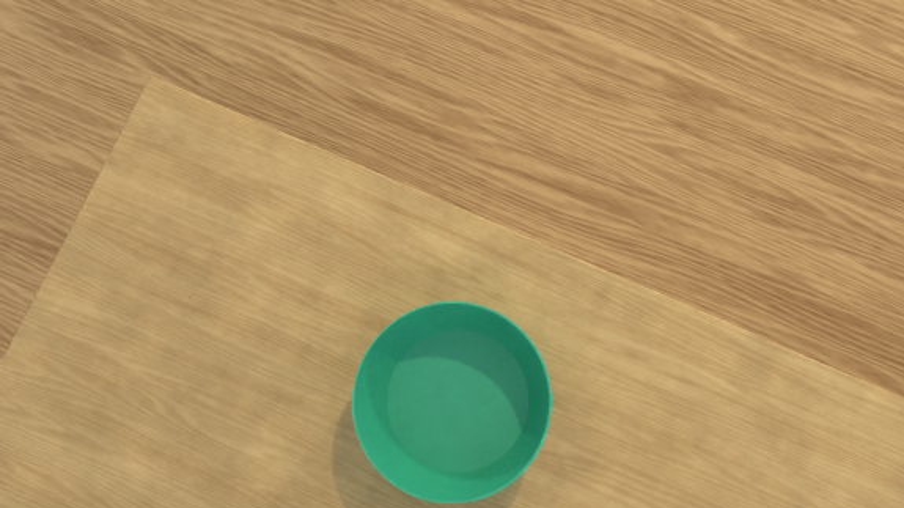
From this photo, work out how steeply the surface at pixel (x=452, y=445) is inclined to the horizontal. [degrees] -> 0 degrees
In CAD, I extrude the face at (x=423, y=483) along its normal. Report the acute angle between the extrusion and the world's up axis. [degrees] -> 76 degrees
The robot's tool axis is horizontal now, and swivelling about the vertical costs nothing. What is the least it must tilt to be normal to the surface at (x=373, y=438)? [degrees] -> 12 degrees
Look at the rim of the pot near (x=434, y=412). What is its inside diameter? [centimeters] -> 16.5 cm
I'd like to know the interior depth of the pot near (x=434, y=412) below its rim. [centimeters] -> 6.6 cm
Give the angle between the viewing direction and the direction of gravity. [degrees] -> 11 degrees
